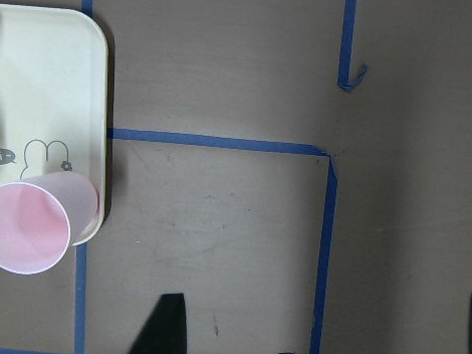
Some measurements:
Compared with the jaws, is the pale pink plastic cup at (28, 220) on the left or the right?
Left.
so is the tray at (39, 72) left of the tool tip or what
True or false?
True.
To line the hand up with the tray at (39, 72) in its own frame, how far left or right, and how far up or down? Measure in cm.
25.3 centimeters to the left, 8.3 centimeters up.
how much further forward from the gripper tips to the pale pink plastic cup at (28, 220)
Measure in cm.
~25.9 centimeters.
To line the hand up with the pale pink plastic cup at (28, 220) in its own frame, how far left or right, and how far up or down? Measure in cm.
25.9 centimeters to the left, 5.1 centimeters down.
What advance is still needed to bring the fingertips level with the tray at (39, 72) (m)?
~0.283 meters.
